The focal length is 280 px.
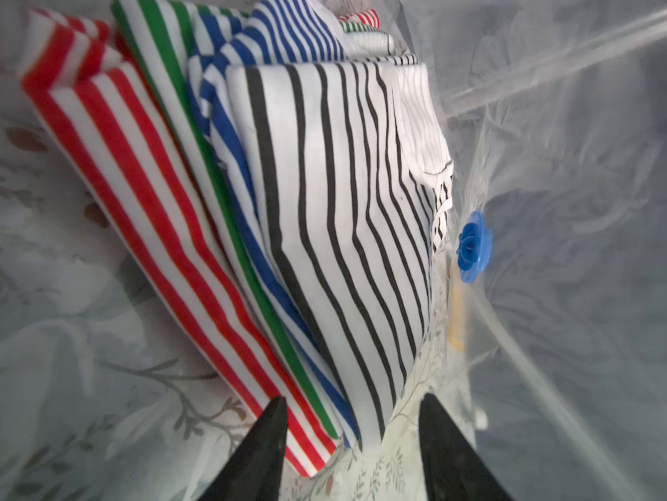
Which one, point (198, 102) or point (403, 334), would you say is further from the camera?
point (403, 334)

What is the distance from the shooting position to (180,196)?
9.8cm

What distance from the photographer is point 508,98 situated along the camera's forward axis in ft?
1.867

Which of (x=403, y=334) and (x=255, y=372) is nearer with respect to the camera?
(x=255, y=372)

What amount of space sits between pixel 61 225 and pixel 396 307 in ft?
0.505

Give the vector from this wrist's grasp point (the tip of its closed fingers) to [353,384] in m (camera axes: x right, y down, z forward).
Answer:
(0.004, 0.011, 0.043)

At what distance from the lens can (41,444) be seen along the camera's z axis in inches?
3.25

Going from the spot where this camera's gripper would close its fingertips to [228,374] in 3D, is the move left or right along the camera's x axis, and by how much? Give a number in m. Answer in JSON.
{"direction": "left", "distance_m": 0.048}

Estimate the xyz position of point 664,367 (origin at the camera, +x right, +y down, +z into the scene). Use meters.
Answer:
(0.515, 0.170, 0.401)

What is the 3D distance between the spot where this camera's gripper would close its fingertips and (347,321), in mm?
46

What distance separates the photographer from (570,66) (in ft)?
1.662

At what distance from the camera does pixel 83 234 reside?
9.5cm

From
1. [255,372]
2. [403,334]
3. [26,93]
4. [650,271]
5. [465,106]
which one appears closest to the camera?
[26,93]

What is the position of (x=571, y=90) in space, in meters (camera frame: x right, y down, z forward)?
(0.457, -0.286, 0.507)

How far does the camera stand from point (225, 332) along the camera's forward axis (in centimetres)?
11.2

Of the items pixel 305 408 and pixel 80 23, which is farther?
pixel 305 408

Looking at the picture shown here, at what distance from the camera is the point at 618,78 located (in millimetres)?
468

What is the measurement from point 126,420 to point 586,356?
63.1 centimetres

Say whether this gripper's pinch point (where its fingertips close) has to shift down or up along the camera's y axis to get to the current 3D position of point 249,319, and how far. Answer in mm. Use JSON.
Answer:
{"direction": "up", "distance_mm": 23}

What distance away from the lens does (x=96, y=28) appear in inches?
3.45

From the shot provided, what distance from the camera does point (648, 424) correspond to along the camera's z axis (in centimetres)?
40.5

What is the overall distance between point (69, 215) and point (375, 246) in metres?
0.128

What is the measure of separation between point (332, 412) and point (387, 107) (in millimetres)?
164

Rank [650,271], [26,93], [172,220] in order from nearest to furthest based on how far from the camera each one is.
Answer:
[26,93] → [172,220] → [650,271]

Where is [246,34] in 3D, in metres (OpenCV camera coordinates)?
(-0.031, -0.072, 0.102)

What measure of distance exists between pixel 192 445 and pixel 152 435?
0.056 feet

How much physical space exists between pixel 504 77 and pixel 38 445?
0.754m
